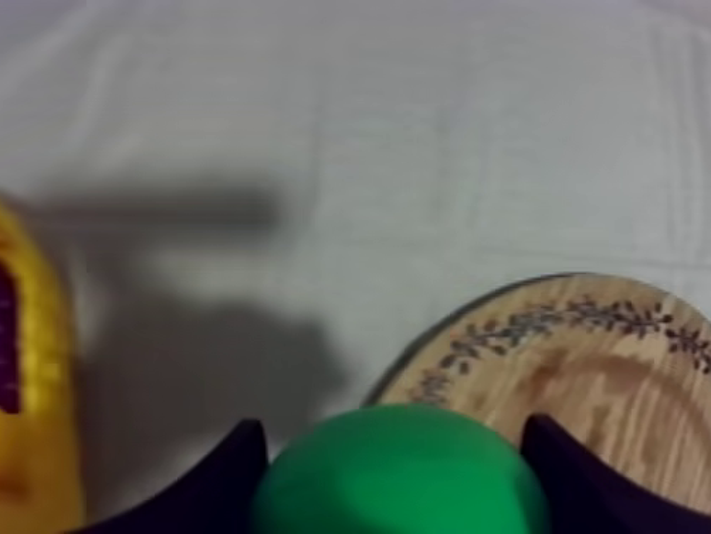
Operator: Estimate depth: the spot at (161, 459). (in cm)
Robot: I'd say 28.8 cm.
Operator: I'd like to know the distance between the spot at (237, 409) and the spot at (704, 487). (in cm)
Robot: About 31.7 cm apart.
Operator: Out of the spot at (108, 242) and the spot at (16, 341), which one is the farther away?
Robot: The farther one is the spot at (108, 242).
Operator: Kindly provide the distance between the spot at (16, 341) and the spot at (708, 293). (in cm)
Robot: Straight line: 45.1 cm.
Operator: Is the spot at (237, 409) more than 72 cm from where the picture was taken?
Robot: No
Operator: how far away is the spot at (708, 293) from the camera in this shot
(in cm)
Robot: About 33.9 cm from the camera.
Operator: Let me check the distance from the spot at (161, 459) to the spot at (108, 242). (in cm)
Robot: The distance is about 13.0 cm.
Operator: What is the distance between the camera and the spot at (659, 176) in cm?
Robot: Roughly 34.8 cm.
